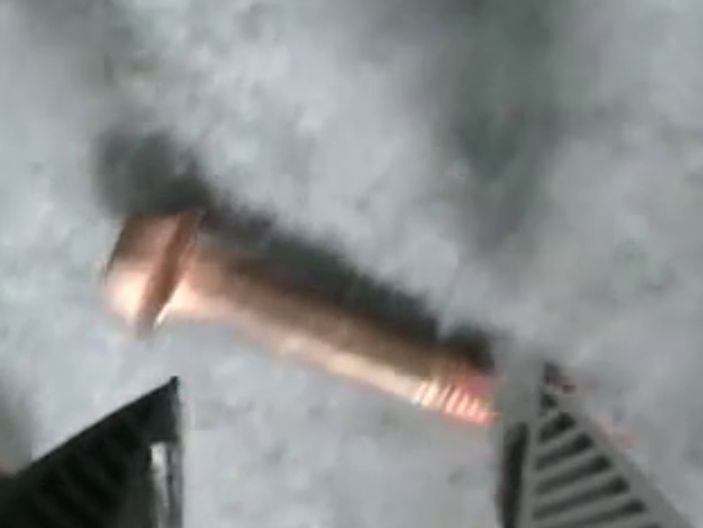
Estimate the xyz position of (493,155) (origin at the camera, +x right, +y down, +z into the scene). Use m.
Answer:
(0.017, -0.013, 0.127)

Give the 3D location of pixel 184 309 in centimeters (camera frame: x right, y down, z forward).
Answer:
(-2.3, 0.6, 14.0)

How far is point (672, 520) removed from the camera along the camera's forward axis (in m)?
0.100

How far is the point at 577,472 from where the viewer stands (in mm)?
108

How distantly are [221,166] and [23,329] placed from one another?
53 millimetres

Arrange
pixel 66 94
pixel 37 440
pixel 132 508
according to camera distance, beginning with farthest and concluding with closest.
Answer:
pixel 37 440
pixel 66 94
pixel 132 508

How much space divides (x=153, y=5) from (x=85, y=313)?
2.25 inches

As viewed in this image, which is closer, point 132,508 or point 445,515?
point 132,508

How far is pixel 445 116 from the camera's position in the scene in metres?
0.125

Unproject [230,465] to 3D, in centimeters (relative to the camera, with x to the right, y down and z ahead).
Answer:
(-2.1, 3.5, 17.6)

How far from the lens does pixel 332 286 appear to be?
0.477 feet

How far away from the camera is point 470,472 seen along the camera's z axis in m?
0.163

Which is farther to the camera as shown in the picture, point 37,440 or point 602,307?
point 37,440

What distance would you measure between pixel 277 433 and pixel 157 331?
0.027 meters

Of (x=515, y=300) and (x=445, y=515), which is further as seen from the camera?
(x=445, y=515)

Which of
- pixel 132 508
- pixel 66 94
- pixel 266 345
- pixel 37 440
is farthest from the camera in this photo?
pixel 37 440

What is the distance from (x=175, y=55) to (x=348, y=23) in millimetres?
23

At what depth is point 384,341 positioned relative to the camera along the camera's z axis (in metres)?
0.144

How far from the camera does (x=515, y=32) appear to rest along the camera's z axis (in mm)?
117

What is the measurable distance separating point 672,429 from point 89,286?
0.285ft

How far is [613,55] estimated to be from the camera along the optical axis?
116 mm

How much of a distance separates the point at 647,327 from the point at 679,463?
0.083 feet

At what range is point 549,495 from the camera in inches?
4.13
